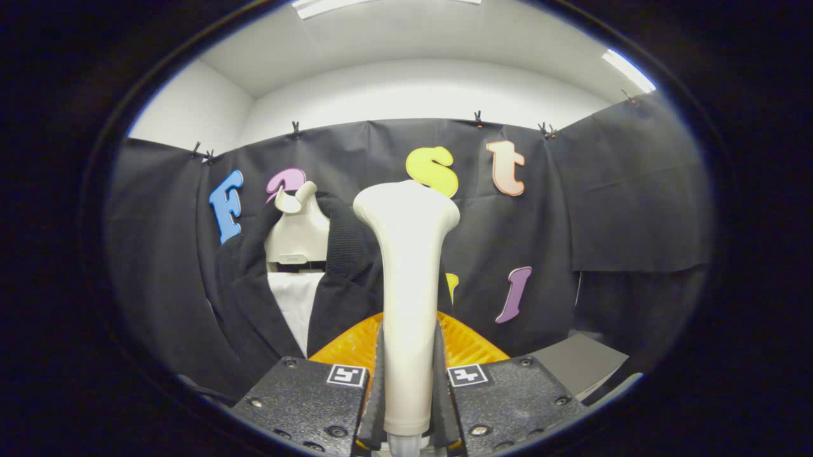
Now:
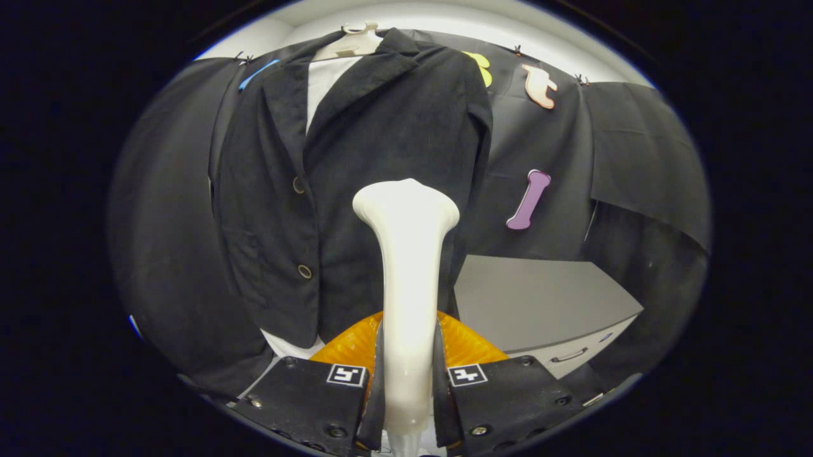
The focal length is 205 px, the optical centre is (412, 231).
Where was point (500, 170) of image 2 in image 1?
[480, 284]
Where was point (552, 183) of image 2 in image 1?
[534, 271]
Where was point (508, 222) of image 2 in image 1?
[497, 320]
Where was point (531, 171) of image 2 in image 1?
[511, 273]
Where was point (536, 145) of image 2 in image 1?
[512, 240]
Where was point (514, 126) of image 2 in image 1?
[487, 236]
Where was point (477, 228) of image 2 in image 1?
hidden
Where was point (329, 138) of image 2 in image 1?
hidden
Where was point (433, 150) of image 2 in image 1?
hidden
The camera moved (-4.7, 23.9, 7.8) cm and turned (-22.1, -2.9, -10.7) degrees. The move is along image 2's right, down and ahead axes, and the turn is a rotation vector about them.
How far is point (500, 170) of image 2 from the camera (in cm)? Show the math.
In image 1: (480, 284)
Lens distortion: too large to triangulate
Depth by eye ≈ 68.3 cm
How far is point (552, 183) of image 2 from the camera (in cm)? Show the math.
In image 1: (534, 271)
Lens distortion: too large to triangulate
Depth by eye ≈ 70.0 cm
